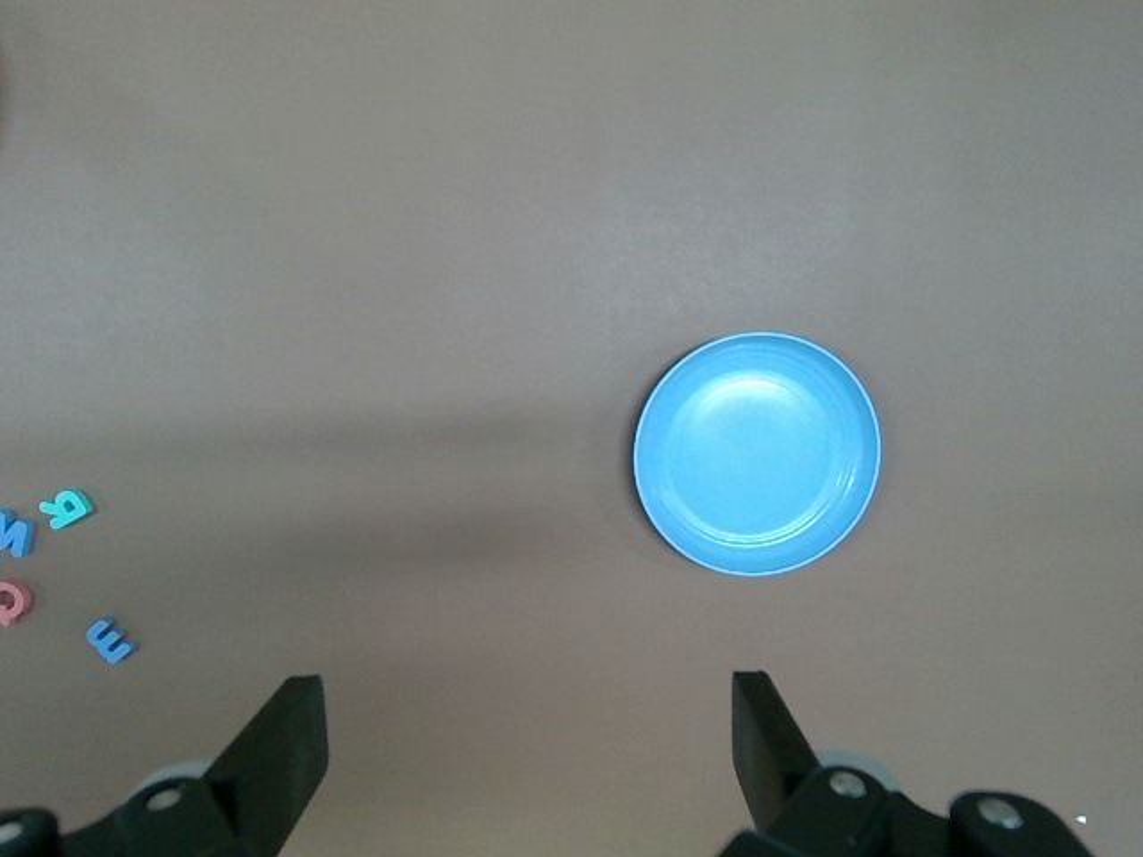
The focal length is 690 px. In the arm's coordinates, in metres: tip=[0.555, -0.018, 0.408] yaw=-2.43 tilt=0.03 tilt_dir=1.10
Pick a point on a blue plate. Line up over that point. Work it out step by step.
Blue plate: at (756, 452)
Spot straight below the gripper: (570, 440)
Gap right in the image ≈ 0.152 m
Gap up in the image ≈ -0.009 m
Image right, in the arm's axes = (cos(yaw), sin(yaw)) = (cos(-2.43), sin(-2.43)) = (-0.757, -0.653)
Image up, in the arm's axes = (-sin(yaw), cos(yaw)) = (0.653, -0.757)
Move = gap right × image right + gap up × image up = 0.152 × (-0.757, -0.653) + (-0.009) × (0.653, -0.757) = (-0.121, -0.092) m
Goal = tip + move = (0.555, -0.018) + (-0.121, -0.092) = (0.434, -0.110) m
Length of the move = √((-0.121)² + (-0.092)²) = 0.152 m
Already lined up (within 0.02 m)? 0.152 ≥ 0.02, so no
